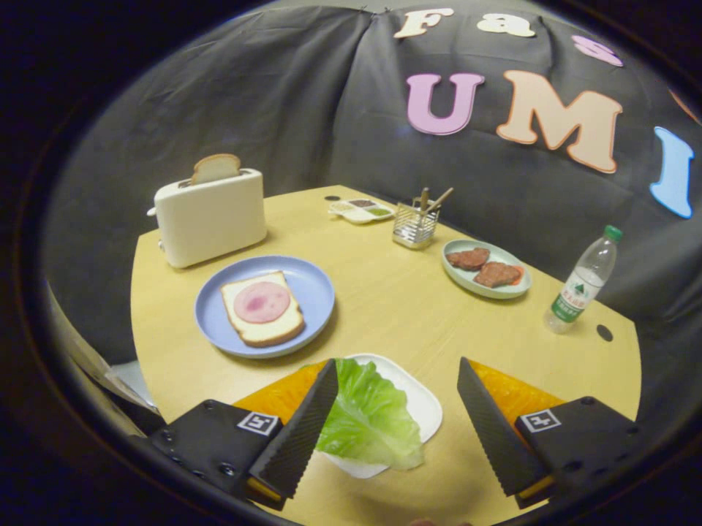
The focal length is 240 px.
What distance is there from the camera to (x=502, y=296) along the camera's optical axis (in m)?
0.367

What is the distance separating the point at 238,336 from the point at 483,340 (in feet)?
1.158

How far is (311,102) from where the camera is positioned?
0.823 m

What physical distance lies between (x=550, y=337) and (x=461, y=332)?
0.598 ft

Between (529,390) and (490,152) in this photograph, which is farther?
(490,152)

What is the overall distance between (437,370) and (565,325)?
26.5cm

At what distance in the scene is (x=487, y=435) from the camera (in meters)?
0.065

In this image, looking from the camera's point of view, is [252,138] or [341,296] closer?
[341,296]

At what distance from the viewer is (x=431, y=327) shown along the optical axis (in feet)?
1.083

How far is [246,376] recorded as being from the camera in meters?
0.247

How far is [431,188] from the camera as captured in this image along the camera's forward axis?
0.755 m

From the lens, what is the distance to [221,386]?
9.01 inches

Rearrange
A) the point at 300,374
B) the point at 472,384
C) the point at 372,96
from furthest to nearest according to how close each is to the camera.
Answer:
1. the point at 372,96
2. the point at 300,374
3. the point at 472,384

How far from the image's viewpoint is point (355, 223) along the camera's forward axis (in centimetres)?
64.0

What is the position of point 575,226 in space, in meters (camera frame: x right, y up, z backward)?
(0.603, 0.131, -0.434)

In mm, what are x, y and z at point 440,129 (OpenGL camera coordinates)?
(264, 515, -637)

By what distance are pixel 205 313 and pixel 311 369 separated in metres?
0.257

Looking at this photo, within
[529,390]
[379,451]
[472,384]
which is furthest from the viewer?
[379,451]

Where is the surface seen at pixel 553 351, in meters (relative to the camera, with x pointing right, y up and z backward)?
(0.323, -0.171, -0.263)

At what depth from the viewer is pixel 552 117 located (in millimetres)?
350

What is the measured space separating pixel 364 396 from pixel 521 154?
74.3 centimetres

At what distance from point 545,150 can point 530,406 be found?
0.714 meters

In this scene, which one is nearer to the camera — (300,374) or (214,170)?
(300,374)
